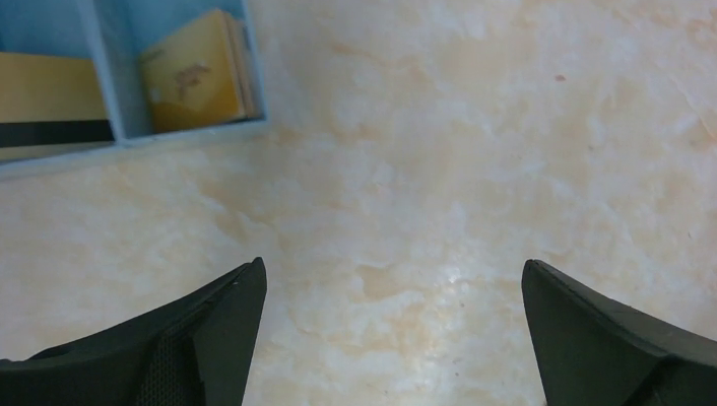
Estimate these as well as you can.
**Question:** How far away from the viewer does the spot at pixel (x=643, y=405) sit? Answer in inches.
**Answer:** 2.8 in.

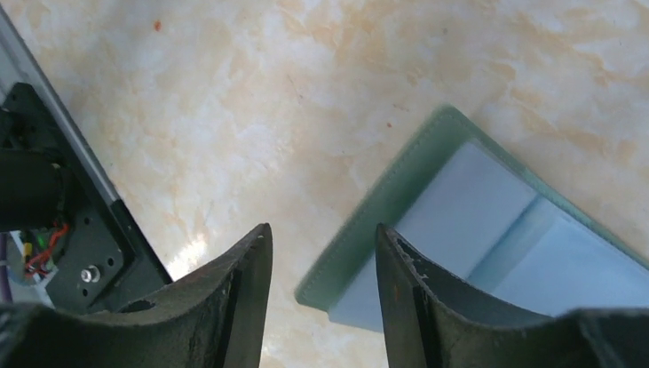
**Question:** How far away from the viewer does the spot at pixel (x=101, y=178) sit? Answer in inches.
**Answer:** 12.2 in.

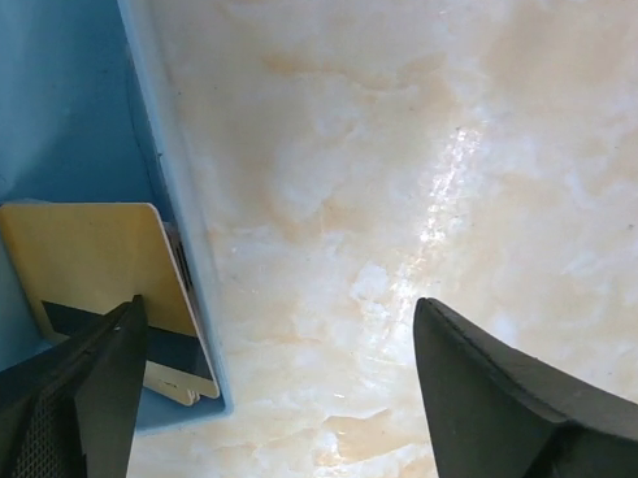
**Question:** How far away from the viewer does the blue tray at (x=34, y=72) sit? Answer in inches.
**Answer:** 7.2 in.

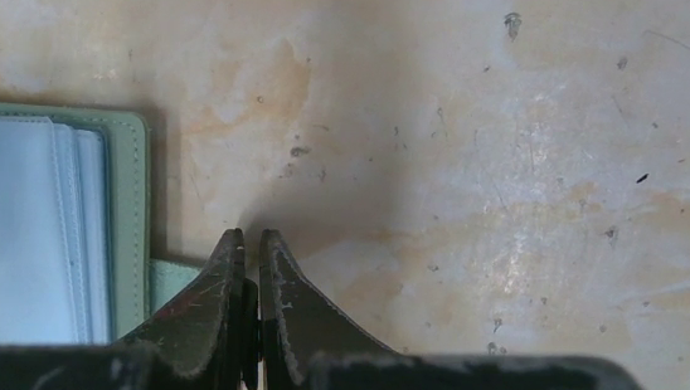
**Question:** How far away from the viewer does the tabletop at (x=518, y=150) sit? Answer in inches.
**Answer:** 5.4 in.

